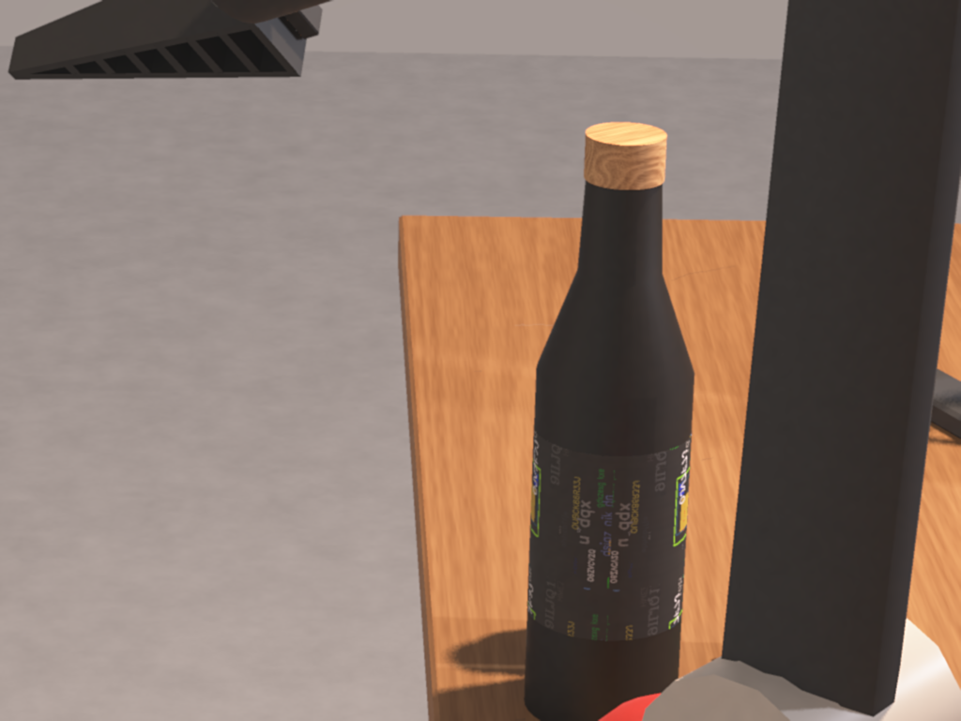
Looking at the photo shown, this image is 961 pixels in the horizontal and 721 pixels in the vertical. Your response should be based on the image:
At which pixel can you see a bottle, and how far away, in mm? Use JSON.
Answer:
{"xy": [610, 452], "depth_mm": 1322}

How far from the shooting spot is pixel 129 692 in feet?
11.553

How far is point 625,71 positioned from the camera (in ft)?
18.939

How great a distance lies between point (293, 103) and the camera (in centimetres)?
553.7

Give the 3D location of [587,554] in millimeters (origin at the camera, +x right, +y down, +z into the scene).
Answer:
(40, 73, 1338)

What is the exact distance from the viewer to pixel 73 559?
12.559ft

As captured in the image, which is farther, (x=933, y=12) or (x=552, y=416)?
(x=552, y=416)

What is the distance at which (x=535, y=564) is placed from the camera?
135.8 cm

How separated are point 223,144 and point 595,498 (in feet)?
13.222

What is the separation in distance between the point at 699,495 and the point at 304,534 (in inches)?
92.07

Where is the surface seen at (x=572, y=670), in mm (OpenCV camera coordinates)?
(35, 118, 1356)

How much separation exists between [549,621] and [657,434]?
0.288ft

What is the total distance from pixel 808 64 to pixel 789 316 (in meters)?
0.065

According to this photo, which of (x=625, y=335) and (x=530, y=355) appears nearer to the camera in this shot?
(x=625, y=335)

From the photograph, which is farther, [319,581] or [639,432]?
[319,581]

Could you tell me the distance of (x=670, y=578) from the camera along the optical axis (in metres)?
1.352

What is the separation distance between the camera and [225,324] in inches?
179.46

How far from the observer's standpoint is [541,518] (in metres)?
1.347
